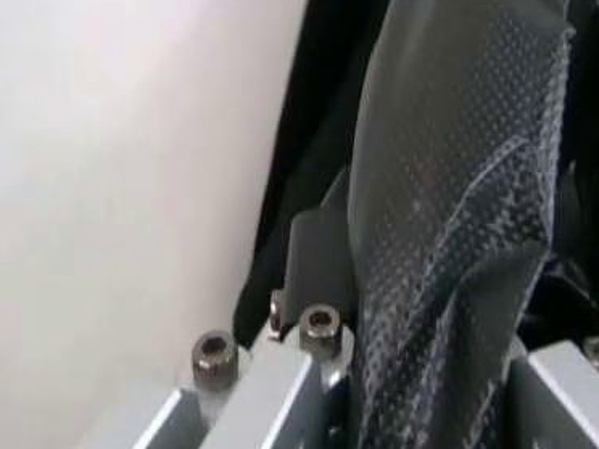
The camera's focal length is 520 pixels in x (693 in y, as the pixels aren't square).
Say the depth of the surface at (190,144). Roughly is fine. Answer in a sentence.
The distance from the camera to the surface at (190,144) is 11 inches.
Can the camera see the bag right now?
yes
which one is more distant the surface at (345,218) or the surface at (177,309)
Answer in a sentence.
From the camera's viewpoint, the farther of the surface at (345,218) and the surface at (177,309) is the surface at (177,309).
